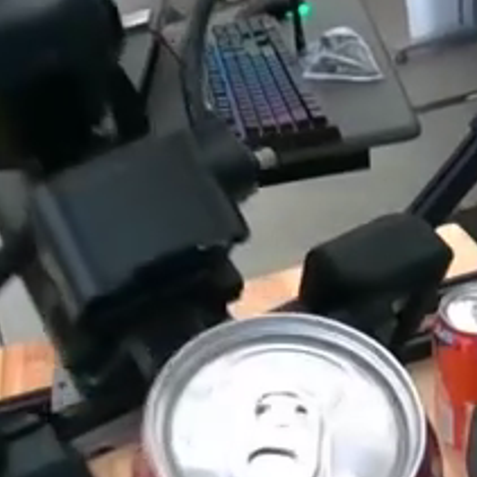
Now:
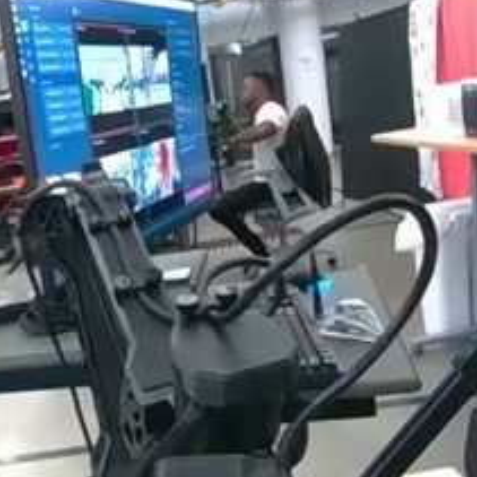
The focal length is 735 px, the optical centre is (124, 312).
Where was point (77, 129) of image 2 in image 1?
out of view
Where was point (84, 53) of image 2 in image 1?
out of view
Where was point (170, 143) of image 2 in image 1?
out of view
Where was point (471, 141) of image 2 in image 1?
out of view
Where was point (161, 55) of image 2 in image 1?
out of view
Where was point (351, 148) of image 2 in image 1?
out of view
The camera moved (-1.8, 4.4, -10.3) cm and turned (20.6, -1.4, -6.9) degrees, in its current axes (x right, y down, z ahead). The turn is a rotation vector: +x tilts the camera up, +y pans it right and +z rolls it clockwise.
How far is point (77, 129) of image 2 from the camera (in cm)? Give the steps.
In image 1: out of view, so can't triangulate
Depth ≈ 100.5 cm
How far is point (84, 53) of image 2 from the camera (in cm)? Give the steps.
In image 1: out of view, so can't triangulate
Depth ≈ 102.5 cm
